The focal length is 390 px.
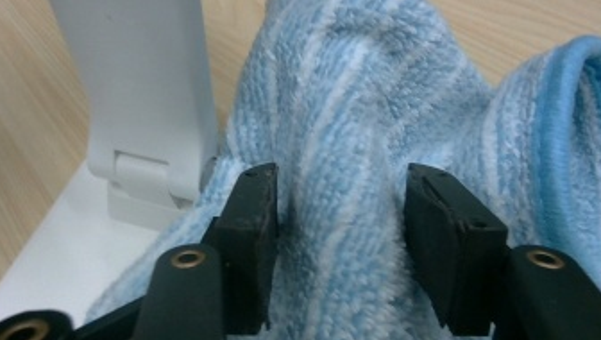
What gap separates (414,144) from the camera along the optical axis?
0.427ft

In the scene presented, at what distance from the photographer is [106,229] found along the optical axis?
0.152 m

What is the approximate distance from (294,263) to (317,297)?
0.011m

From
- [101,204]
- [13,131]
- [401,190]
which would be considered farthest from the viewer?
[13,131]

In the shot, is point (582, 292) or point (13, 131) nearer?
point (582, 292)

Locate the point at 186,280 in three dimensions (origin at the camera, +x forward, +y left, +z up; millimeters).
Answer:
(62, 18, -17)

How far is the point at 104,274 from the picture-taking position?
0.141m

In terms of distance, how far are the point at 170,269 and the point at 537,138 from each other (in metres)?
0.088

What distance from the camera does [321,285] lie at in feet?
0.297

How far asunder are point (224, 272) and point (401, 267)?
4.3 cm

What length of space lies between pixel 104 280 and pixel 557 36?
0.249 meters

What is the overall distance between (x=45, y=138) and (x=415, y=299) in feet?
0.577

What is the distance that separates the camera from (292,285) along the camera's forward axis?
9.6cm

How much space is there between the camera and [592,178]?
0.124m

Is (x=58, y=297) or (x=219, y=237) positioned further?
(x=58, y=297)

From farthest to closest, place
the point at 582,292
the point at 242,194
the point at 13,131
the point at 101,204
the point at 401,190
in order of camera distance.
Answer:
the point at 13,131 → the point at 101,204 → the point at 401,190 → the point at 242,194 → the point at 582,292

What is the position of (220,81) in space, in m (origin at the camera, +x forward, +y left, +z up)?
(0.197, 0.040, 0.045)

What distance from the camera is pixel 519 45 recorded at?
0.206 meters

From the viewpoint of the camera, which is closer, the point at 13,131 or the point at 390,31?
the point at 390,31

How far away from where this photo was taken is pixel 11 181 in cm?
16.7

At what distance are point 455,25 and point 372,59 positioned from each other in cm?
12.4

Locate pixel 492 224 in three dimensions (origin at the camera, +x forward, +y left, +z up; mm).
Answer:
(70, -35, -10)

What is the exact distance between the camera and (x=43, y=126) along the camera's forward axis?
7.25 inches
